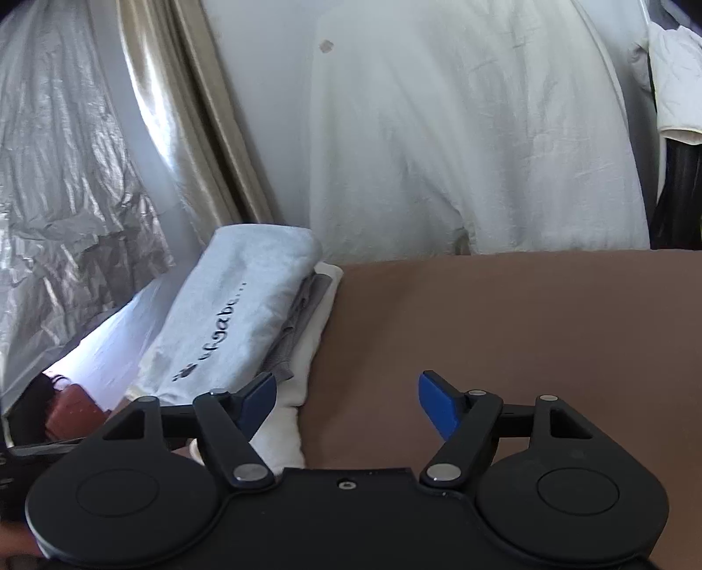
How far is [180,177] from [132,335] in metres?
0.477

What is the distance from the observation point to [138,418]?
7.5 centimetres

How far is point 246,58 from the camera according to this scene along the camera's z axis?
837mm

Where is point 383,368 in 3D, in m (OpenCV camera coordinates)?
(0.041, 0.070, 0.371)

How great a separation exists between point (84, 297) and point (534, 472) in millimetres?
875

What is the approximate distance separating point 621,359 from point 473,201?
1.383 ft

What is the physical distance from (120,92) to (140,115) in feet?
0.371

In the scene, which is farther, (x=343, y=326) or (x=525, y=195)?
(x=525, y=195)

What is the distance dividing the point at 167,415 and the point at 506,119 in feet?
2.278

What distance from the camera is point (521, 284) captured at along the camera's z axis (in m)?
0.418

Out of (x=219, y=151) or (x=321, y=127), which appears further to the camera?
(x=219, y=151)

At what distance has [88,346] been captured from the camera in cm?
63.4

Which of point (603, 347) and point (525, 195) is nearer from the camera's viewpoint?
point (603, 347)

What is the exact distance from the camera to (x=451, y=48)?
0.475 metres

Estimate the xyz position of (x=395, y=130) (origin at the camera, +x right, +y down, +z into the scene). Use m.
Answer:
(0.098, -0.361, 0.601)

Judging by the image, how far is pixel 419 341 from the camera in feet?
1.275

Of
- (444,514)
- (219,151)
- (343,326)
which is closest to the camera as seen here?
(444,514)

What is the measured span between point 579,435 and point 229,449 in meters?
0.088

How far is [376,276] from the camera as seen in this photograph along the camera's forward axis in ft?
1.749

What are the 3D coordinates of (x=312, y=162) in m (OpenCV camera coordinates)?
(-0.083, -0.345, 0.725)

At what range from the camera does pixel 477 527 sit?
43mm

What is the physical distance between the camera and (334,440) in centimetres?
31.2

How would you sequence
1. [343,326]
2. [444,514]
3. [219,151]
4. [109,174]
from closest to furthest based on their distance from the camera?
[444,514] → [343,326] → [109,174] → [219,151]
